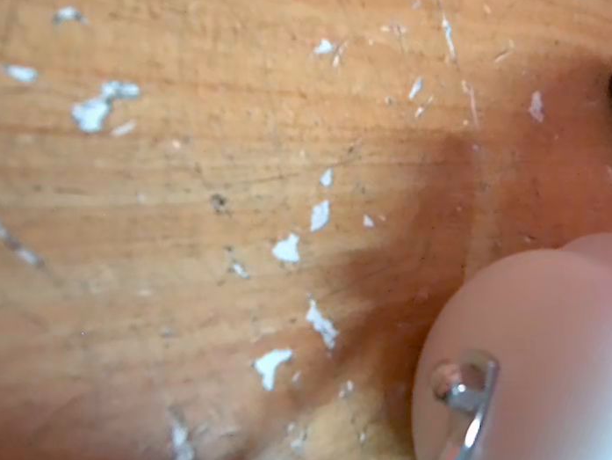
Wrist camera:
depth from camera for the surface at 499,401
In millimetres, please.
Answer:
86
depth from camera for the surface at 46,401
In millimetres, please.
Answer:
73
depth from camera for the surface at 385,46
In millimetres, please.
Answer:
108
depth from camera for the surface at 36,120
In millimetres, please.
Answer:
73
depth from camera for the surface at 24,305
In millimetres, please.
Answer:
72
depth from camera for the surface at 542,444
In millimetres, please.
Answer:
81
